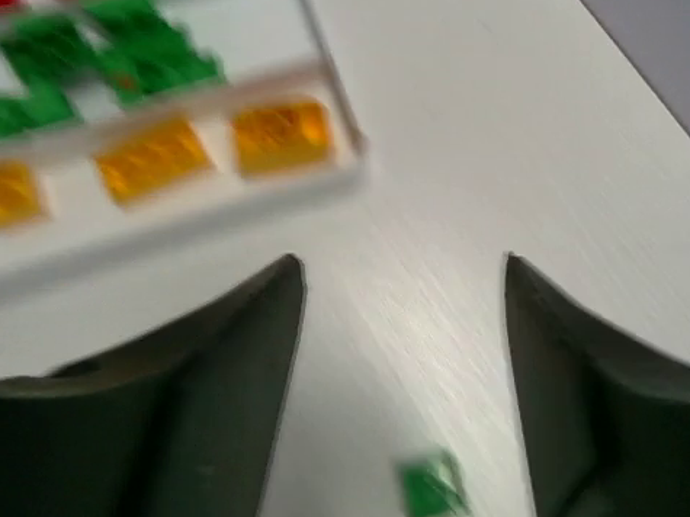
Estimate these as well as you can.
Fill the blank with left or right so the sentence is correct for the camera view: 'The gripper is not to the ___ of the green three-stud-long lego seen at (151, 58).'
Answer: left
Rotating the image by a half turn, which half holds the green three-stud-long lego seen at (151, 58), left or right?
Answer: right
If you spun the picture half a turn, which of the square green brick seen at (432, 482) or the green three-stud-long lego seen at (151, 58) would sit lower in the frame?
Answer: the green three-stud-long lego
